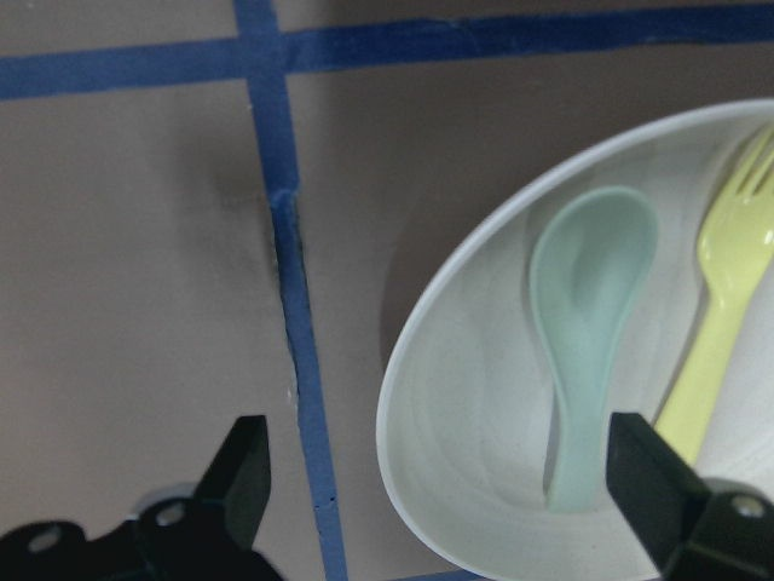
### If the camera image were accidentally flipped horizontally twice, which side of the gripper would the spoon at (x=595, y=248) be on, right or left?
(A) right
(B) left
(A) right

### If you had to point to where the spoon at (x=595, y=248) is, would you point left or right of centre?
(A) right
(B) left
(A) right

